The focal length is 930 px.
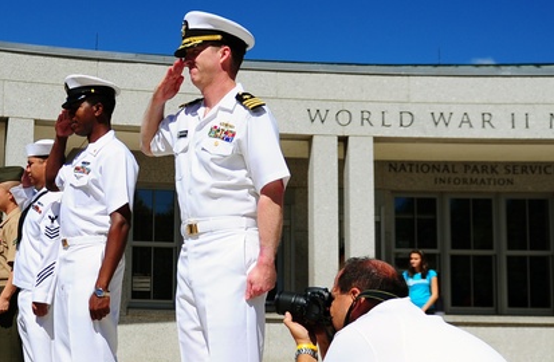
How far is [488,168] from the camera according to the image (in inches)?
663

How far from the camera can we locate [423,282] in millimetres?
14305

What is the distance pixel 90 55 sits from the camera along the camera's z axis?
44.4ft

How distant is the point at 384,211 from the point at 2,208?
986cm

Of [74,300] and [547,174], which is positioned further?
[547,174]

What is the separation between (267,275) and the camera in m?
4.19

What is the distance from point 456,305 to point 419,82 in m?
4.44

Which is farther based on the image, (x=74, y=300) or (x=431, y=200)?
(x=431, y=200)

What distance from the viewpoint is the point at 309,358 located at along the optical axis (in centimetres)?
347

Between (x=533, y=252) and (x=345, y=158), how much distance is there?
14.6 feet

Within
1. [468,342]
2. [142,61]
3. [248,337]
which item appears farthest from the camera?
[142,61]

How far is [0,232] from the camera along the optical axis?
7572 mm

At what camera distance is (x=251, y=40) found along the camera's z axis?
4774 millimetres

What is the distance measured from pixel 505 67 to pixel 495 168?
185 centimetres

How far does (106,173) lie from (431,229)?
12.3m

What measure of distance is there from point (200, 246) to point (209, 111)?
2.16 feet

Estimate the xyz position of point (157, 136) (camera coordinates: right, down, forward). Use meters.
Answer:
(-0.63, -0.24, 4.89)

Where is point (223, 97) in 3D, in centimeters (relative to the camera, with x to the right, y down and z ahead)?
(-26, -41, 455)

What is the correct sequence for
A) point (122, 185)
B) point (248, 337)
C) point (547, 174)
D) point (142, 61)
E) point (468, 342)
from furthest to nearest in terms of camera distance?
1. point (547, 174)
2. point (142, 61)
3. point (122, 185)
4. point (248, 337)
5. point (468, 342)

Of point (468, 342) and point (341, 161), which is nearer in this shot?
point (468, 342)

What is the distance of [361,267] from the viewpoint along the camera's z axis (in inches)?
136

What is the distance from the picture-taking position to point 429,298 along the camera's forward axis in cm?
1418

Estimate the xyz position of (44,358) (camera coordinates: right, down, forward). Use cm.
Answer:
(-161, 124, 632)
